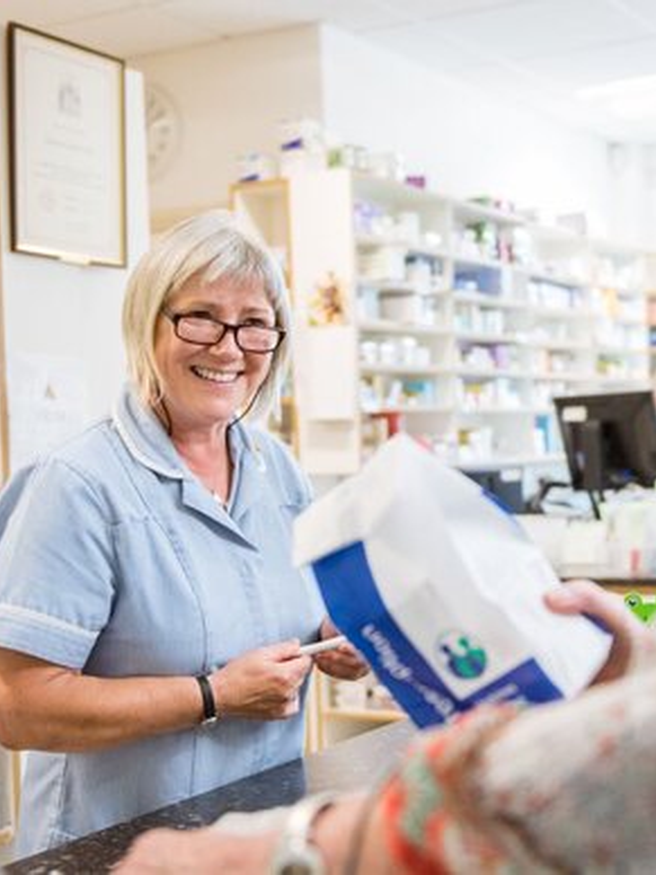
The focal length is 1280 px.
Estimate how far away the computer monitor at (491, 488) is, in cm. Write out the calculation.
Endpoints: (463, 469), (526, 510)
True span ≈ 40.0 cm
Span in pixels = √((526 - 463)² + (510 - 469)²) = 75 px
Depth = focal length · true span / span in pixels = 1280 · 40.0 / 75 = 682.7 cm
